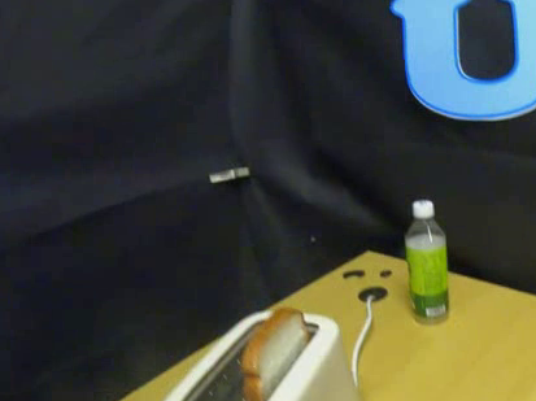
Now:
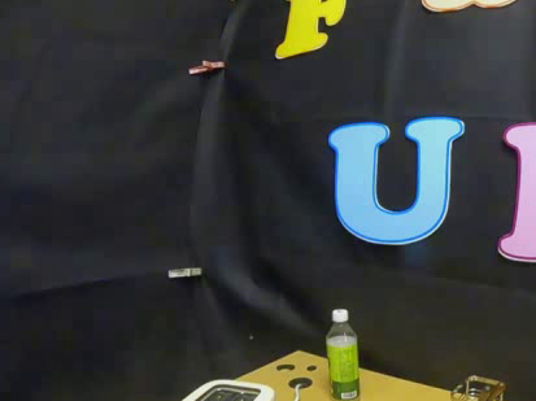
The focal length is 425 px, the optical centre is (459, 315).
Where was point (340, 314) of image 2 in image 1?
[423, 207]
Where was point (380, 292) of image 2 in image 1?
[473, 179]
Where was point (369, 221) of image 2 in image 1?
[453, 93]
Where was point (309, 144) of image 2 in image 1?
[367, 16]
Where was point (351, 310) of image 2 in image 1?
[436, 202]
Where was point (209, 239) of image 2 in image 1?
[255, 134]
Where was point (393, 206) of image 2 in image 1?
[485, 75]
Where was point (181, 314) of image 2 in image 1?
[228, 223]
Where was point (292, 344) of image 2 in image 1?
[363, 244]
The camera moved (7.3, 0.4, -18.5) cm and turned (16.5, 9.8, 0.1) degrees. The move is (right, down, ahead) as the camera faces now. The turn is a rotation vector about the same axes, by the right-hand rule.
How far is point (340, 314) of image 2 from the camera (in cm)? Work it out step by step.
Same point in image 1: (423, 207)
Lens distortion: too large to triangulate
Estimated depth: about 79.4 cm
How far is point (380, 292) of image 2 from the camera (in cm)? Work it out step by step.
Same point in image 1: (473, 179)
Lens distortion: too large to triangulate
Estimated depth: about 95.5 cm
